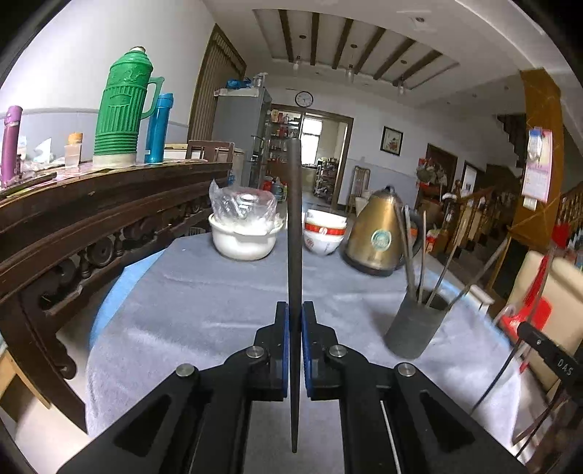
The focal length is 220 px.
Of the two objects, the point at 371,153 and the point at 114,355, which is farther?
the point at 371,153

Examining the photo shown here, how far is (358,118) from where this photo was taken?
398.3 cm

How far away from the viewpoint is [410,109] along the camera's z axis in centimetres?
371.7

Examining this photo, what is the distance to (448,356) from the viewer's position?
29.6cm

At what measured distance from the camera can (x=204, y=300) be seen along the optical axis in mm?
360

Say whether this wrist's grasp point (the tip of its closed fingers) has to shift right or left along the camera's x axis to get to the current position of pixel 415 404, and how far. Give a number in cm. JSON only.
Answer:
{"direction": "right", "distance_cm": 3.7}

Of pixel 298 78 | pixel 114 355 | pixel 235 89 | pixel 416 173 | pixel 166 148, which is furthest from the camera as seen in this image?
pixel 416 173

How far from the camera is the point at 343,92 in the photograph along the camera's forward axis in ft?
12.34

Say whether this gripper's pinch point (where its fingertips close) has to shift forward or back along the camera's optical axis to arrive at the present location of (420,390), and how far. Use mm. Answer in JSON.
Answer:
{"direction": "back", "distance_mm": 79}

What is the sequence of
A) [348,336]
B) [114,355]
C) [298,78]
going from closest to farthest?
[114,355]
[348,336]
[298,78]

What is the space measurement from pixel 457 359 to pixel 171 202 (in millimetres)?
745

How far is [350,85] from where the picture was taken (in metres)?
3.56

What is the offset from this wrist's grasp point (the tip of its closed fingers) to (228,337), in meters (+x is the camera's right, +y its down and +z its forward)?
(-0.089, 0.090, 0.165)

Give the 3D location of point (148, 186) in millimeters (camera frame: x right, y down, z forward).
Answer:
(-318, -141, 413)

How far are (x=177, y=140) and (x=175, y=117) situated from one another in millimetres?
276

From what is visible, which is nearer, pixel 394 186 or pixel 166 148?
pixel 166 148

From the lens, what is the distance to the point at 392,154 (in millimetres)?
4204

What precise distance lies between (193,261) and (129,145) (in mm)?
333

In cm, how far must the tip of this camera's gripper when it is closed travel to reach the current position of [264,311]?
25.0

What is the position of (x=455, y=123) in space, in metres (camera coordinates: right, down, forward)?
(3.936, -3.026, 3.618)

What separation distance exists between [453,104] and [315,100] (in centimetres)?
293.9

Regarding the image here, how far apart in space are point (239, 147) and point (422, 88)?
11.220 ft

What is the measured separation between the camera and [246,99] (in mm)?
2422

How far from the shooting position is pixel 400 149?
13.608 feet

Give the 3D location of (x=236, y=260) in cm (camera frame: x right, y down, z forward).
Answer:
(-12.8, 2.5, 51.7)

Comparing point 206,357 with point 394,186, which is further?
point 394,186

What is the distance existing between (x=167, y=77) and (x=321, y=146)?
3.74 metres
